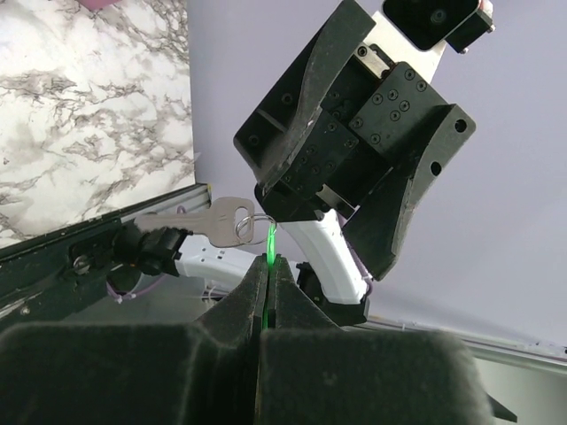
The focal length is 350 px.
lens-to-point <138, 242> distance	60.3 centimeters
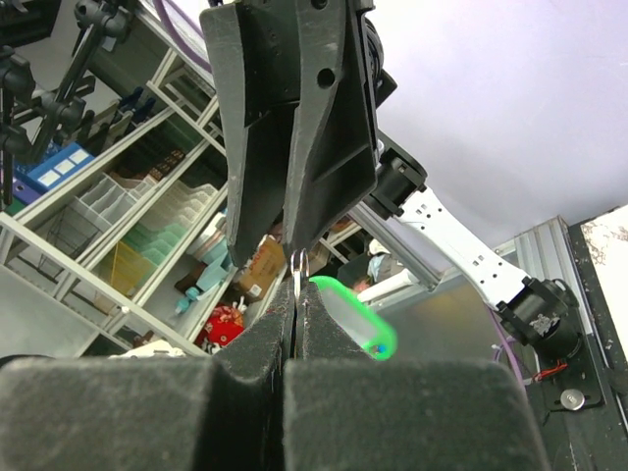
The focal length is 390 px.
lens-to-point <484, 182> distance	75.9 centimeters
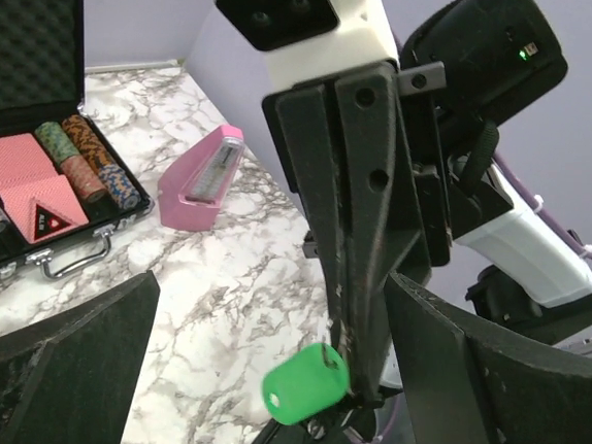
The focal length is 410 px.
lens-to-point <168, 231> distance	69.6 centimeters
